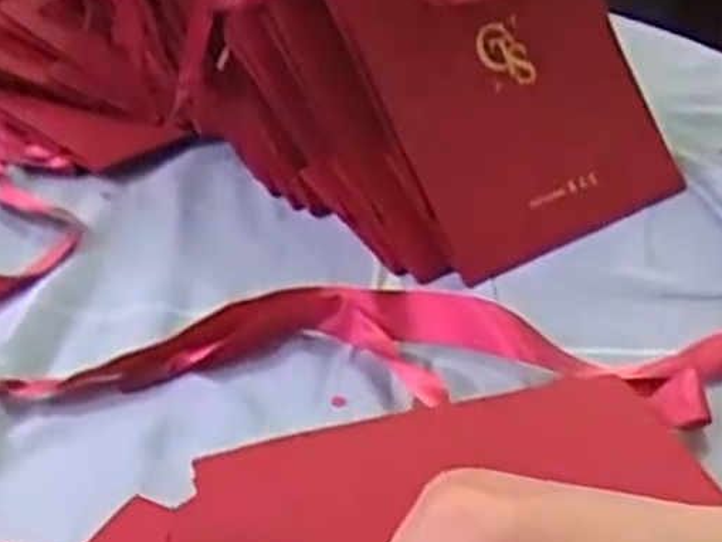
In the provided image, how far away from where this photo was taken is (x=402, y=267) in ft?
1.389

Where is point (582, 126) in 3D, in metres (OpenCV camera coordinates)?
(0.102, -0.066, 0.467)

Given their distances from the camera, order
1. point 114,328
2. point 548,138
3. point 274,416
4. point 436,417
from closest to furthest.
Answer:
point 436,417, point 274,416, point 114,328, point 548,138

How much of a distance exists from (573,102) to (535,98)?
1.7 cm

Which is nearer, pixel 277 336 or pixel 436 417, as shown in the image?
pixel 436 417

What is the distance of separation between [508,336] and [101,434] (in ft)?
0.473

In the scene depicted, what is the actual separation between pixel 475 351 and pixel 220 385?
9.2 cm

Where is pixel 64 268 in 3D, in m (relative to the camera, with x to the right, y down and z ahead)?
(-0.127, -0.001, 0.433)

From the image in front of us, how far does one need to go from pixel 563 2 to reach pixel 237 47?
15.0 centimetres

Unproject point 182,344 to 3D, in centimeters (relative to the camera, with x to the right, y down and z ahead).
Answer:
(-6.6, 2.7, 37.3)

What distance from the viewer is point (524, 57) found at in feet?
1.510

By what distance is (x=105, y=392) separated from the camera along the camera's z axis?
0.360 meters

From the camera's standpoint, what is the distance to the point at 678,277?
1.355 feet

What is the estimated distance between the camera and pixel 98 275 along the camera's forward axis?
1.419ft

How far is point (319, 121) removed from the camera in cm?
43.8

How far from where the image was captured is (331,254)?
44.5 cm

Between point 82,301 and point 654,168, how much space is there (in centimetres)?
26.8

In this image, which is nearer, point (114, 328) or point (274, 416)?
point (274, 416)

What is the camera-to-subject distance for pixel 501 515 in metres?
0.172

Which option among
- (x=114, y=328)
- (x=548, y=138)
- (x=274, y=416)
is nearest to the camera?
(x=274, y=416)

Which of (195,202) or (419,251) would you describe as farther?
(195,202)

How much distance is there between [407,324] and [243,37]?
0.540 feet

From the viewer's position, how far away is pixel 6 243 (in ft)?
1.574
